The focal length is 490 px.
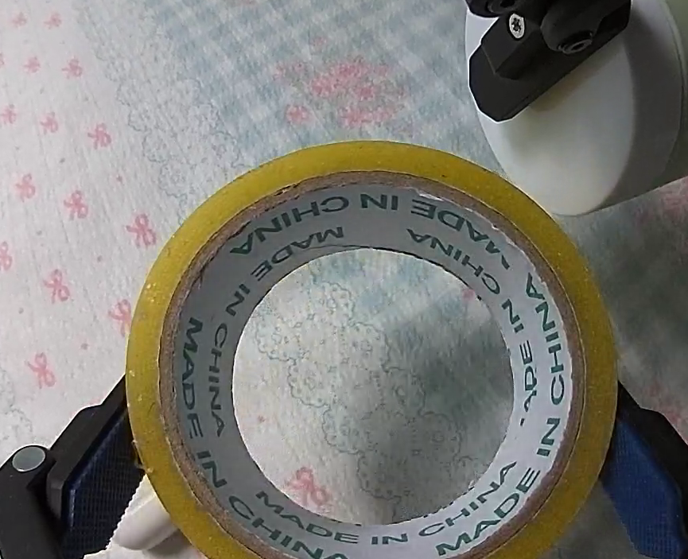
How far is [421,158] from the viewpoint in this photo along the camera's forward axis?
0.312 feet

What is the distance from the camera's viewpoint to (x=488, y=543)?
3.08 inches

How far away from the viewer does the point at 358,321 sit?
0.591 ft

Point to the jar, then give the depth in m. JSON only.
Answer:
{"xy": [620, 118], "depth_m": 0.083}

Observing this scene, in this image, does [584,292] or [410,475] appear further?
[410,475]

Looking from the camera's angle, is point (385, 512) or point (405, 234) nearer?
point (405, 234)

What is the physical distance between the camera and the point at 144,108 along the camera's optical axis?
21.5cm

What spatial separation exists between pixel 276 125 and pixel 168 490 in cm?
16.4

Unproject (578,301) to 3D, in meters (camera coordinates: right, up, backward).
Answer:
(0.045, -0.005, -0.088)

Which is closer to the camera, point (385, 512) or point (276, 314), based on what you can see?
point (385, 512)

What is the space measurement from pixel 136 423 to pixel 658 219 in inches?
8.02

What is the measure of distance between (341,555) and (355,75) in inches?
7.67

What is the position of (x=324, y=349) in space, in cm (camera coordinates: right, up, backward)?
(-0.7, -2.6, -17.8)

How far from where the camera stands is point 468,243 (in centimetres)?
10.0

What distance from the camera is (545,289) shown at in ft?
0.295

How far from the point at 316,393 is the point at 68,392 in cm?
10.4

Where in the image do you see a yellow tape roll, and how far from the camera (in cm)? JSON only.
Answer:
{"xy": [588, 365], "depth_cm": 8.5}

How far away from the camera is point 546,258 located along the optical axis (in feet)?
0.295

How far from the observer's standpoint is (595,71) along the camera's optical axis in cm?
8.4
